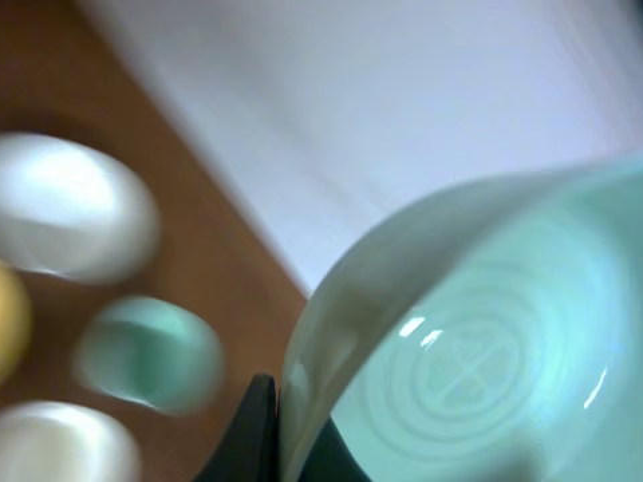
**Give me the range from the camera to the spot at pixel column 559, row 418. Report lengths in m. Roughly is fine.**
0.14 m

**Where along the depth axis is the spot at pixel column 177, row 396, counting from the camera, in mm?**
404 mm

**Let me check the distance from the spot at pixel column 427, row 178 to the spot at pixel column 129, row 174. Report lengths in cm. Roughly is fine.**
30 cm

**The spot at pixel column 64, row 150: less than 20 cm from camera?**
No

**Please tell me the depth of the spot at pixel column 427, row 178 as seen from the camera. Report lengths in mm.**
397 mm

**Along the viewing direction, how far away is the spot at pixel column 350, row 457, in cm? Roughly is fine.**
6 cm

